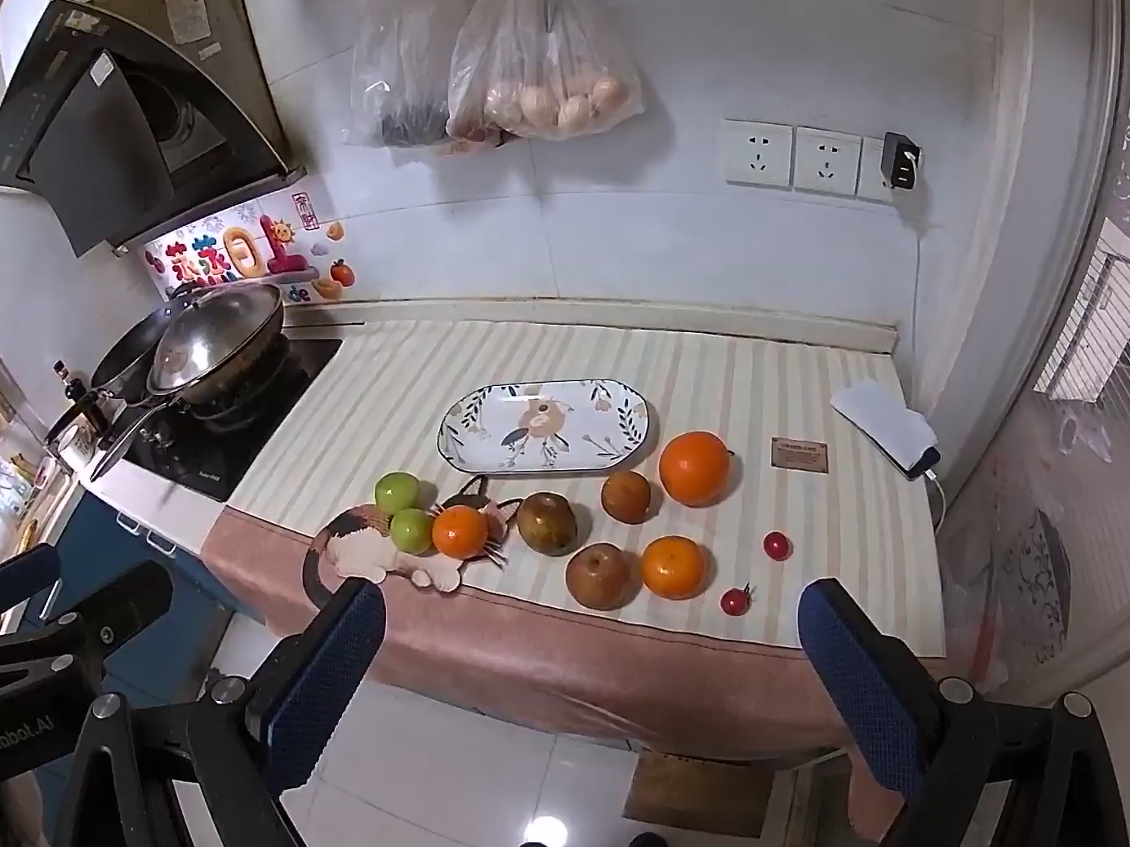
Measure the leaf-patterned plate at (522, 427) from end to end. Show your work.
Physical size ≈ 27.6 cm
Edge pixels: (439, 430), (648, 424)
Size in pixels = √((648 − 439)² + (430 − 424)²) = 209 px
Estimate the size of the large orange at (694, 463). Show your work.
Physical size ≈ 8.1 cm
Edge pixels: (694, 432), (694, 506)
Size in pixels = 506 − 432 = 74 px
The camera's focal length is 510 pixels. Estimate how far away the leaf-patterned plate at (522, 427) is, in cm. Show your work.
Distance = focal length × physical size / size in pixels = 510 × 27.6 / 209 = 67.3 cm
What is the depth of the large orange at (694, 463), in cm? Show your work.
Distance = focal length × physical size / size in pixels = 510 × 8.1 / 74 = 55.8 cm
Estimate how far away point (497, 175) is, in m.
0.651
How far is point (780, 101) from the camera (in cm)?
47.8
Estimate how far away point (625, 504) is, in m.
0.526
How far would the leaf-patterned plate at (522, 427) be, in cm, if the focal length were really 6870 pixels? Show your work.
Distance = focal length × physical size / size in pixels = 6870 × 27.6 / 209 = 907.2 cm
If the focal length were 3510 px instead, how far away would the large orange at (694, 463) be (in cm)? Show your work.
Distance = focal length × physical size / size in pixels = 3510 × 8.1 / 74 = 384.2 cm
